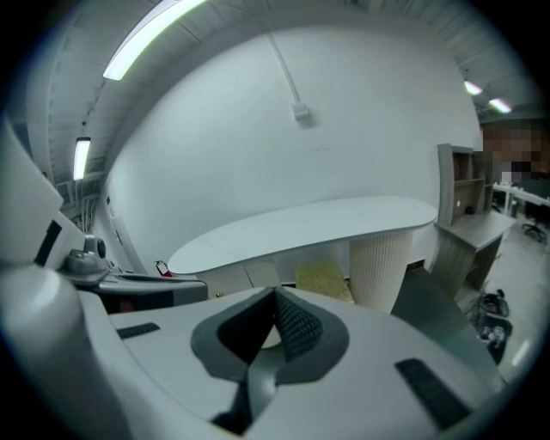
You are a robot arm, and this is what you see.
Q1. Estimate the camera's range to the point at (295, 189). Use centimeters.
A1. Around 74.8 centimeters.

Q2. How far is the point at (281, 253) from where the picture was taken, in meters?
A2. Around 0.326 meters.

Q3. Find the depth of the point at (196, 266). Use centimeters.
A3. Around 33.7 centimeters.

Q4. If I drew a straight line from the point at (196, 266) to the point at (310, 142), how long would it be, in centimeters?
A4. Around 77.8 centimeters.

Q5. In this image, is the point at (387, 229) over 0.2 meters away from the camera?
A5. Yes.

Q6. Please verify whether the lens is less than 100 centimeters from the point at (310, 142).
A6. Yes.

